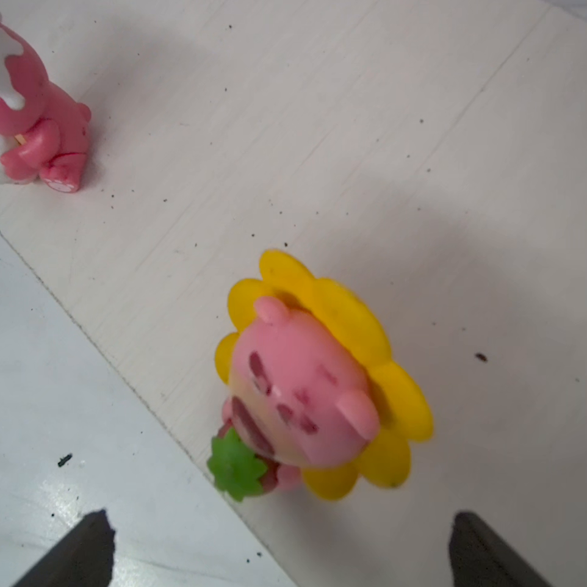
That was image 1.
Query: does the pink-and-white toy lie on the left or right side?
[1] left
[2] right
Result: 1
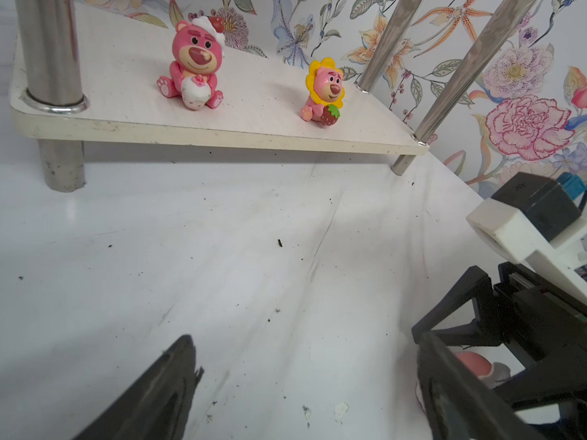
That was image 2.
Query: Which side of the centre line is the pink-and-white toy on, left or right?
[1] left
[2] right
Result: 1
